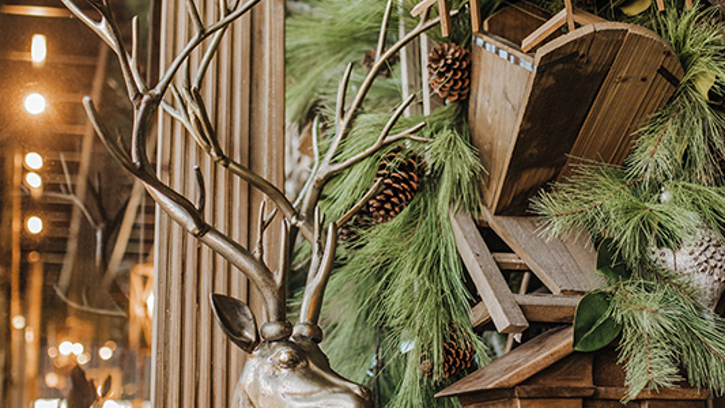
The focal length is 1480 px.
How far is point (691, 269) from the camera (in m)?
1.411
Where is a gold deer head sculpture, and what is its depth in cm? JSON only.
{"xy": [274, 347], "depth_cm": 131.2}
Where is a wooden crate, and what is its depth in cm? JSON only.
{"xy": [559, 99], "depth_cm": 140.4}
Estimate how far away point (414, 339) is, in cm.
150.6
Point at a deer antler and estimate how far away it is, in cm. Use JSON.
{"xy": [200, 123], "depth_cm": 144.5}
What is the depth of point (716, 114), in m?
1.455
